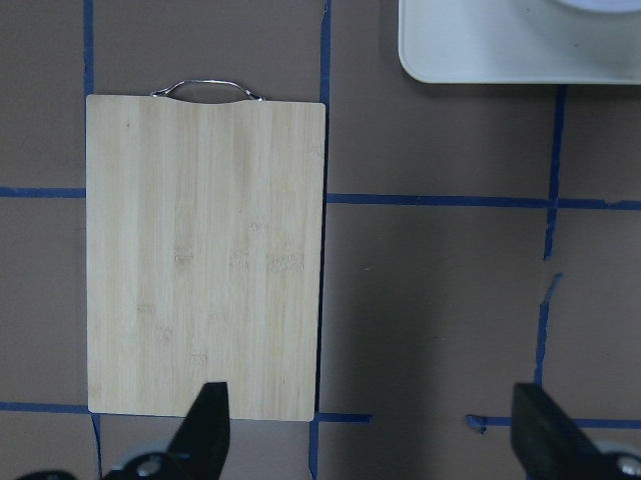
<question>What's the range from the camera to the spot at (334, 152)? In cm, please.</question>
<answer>Maybe 47.4 cm.</answer>
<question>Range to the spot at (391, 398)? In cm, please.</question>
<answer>Its depth is about 50.6 cm.</answer>
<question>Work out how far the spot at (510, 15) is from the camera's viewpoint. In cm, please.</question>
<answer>Estimated at 44.8 cm.</answer>
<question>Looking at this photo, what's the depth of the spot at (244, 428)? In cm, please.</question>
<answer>Around 50.8 cm.</answer>
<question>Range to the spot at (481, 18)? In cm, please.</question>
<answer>The camera is 44.9 cm from the spot at (481, 18).</answer>
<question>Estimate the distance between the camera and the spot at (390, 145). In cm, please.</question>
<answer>Its depth is about 47.2 cm.</answer>
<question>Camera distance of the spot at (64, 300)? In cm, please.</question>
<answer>I'd estimate 49.6 cm.</answer>
